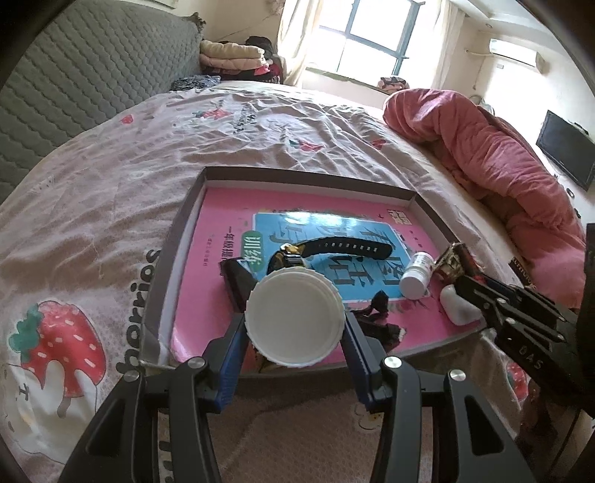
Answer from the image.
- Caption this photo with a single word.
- Bedroom
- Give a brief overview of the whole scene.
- A shallow box with a pink and blue base sits on a bed, holding a black-strapped watch, a white-capped container and other small items. Black gripper jaws reach in from the bottom, and another black gripper is visible at the right. Behind the bed are a bright window, folded bedding, a wall-mounted air conditioner and a dark screen.
- The shallow grey box @ (x=182, y=230) vs the white ribbed cap @ (x=294, y=316): how much deeper into the scene is the first? No need to be exact. Don't use digits.
- seven centimetres
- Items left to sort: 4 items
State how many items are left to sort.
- There are 4 items left to sort.
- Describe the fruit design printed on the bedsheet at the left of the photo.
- It is a red strawberry with pale seed marks and a green leafy top, with a white shape over its lower part.
